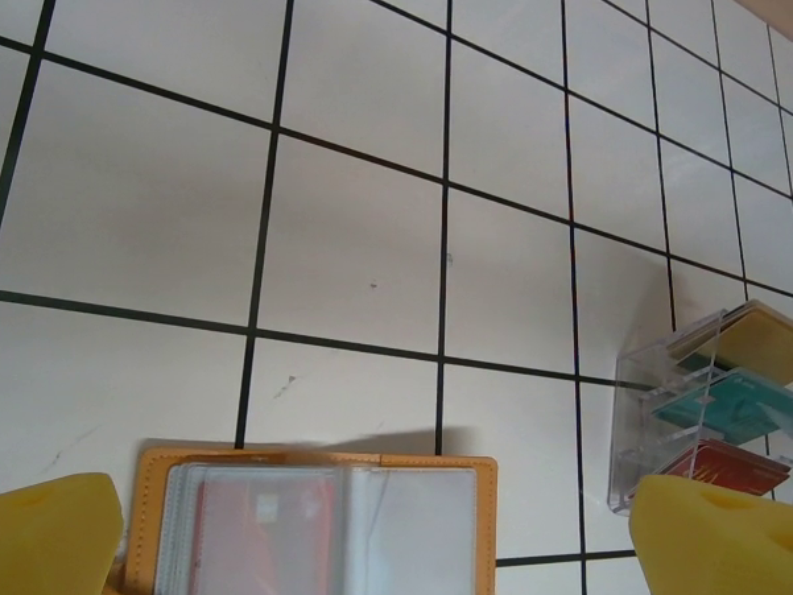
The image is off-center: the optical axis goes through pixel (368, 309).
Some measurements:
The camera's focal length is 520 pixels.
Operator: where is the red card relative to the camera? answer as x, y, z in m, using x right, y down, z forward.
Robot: (-0.040, 0.093, 0.205)
